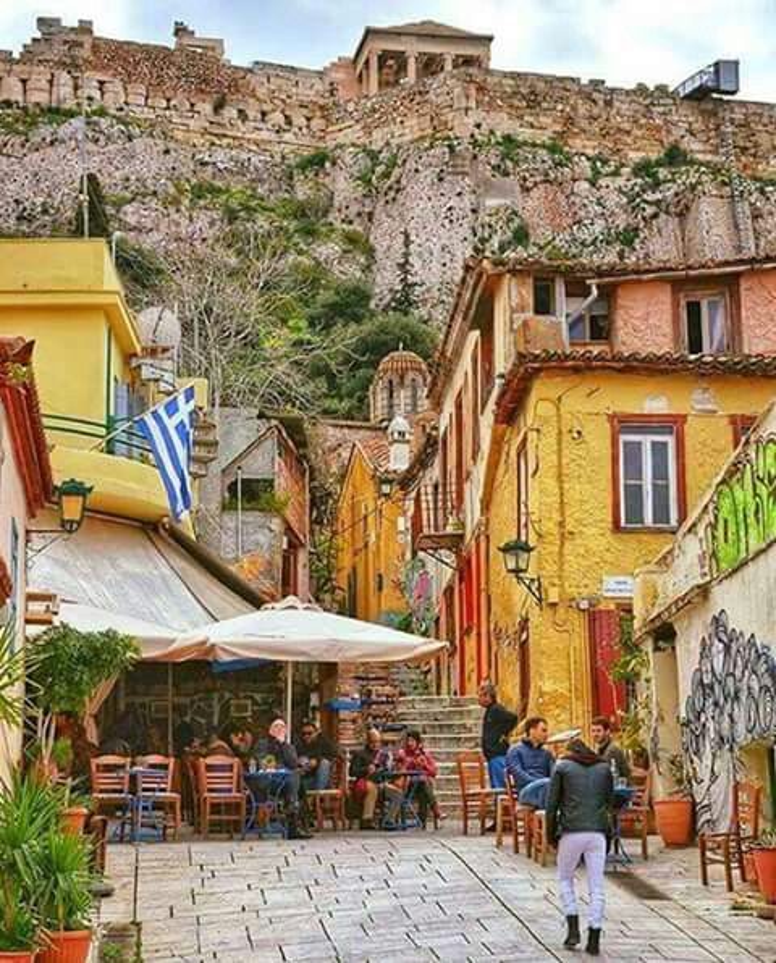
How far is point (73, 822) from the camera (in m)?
12.250
